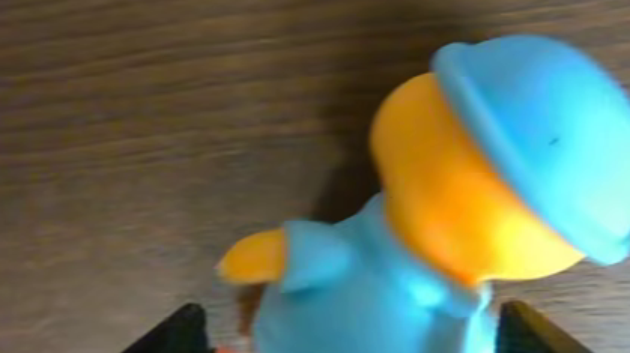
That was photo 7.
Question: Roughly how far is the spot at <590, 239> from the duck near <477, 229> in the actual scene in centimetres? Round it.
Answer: About 2 cm.

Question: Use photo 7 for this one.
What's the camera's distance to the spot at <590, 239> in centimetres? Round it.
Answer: About 8 cm.

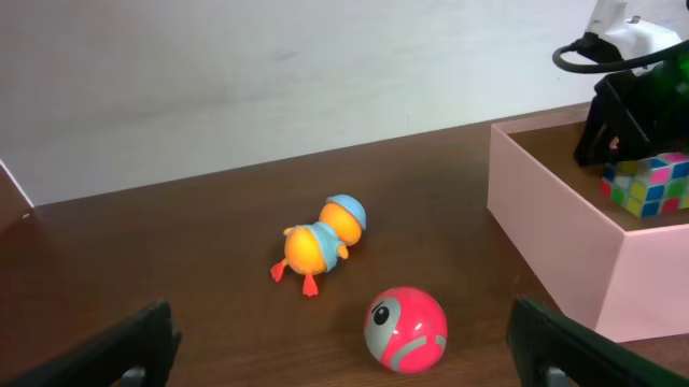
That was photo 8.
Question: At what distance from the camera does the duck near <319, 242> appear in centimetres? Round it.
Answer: About 34 cm.

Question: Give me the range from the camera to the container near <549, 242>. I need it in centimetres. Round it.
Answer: About 27 cm.

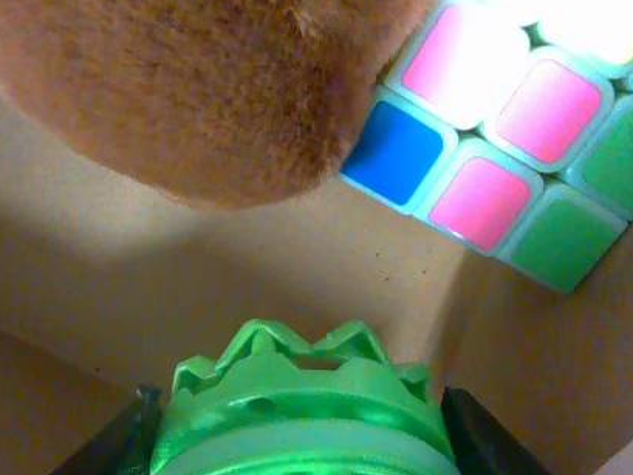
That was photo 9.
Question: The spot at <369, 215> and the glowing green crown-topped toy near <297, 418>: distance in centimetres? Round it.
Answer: About 9 cm.

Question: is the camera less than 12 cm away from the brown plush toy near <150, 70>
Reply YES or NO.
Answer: YES.

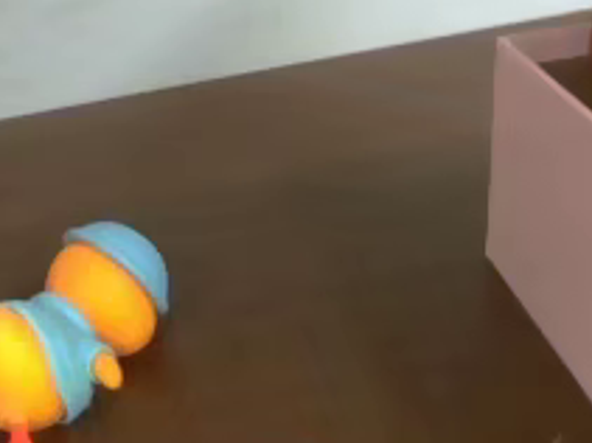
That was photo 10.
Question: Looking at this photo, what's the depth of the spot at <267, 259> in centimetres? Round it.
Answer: About 44 cm.

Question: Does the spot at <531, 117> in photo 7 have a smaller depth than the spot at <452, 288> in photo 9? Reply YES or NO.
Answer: YES.

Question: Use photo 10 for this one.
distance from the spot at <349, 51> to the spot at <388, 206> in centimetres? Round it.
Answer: About 21 cm.

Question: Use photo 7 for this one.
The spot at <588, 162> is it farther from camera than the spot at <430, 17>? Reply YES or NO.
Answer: NO.

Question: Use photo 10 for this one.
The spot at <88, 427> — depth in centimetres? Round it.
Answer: About 35 cm.

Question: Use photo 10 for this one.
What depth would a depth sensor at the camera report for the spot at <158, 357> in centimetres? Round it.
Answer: About 38 cm.

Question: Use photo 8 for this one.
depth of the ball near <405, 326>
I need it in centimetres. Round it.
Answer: About 23 cm.

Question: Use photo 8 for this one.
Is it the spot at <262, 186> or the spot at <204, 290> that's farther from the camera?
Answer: The spot at <262, 186>.

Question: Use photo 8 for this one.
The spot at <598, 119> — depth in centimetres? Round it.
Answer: About 32 cm.

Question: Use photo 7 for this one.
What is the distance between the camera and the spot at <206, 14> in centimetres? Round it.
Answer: About 14 cm.

